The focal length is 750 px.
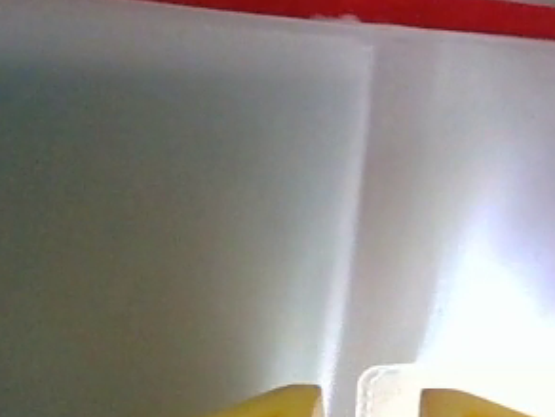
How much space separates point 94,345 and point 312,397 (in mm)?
25

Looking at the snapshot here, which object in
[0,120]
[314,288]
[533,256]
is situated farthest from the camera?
[533,256]

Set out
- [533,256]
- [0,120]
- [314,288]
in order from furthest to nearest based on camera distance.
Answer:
[533,256], [314,288], [0,120]

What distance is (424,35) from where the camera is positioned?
109 mm

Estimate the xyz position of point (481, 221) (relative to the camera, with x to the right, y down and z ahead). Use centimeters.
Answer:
(3.6, 0.2, 12.9)

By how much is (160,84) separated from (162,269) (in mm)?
21

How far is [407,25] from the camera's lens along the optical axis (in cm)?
11.2

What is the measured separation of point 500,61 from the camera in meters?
0.122

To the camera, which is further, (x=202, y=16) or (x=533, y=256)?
(x=533, y=256)

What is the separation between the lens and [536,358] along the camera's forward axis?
5.76 inches

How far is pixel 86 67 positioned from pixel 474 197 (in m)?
0.074

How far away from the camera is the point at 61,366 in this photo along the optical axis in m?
0.082

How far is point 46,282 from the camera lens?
0.258 feet

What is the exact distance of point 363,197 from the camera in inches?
4.20

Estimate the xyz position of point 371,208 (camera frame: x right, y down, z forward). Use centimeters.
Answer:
(1.4, 0.0, 10.8)

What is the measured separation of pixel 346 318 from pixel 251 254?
0.024m

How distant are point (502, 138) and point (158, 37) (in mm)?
72

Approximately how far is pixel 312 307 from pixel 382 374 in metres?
0.025

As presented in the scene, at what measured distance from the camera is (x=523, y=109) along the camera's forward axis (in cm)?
13.0

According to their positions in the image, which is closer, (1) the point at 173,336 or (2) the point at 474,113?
(1) the point at 173,336

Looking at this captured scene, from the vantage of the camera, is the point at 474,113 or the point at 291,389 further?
the point at 474,113

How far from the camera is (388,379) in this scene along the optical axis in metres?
0.123

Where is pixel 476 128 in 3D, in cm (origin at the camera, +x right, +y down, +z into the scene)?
(3.3, -1.3, 12.2)
